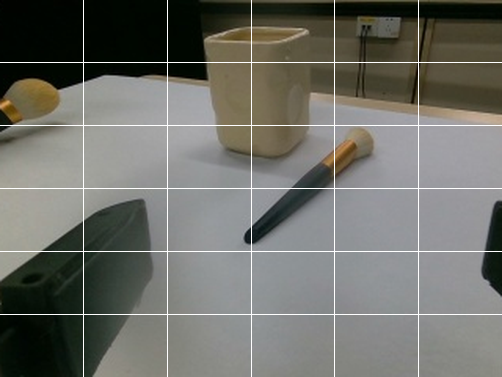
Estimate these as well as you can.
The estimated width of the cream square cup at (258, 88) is 0.096 m.
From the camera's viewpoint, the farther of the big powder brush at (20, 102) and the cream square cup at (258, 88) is the big powder brush.
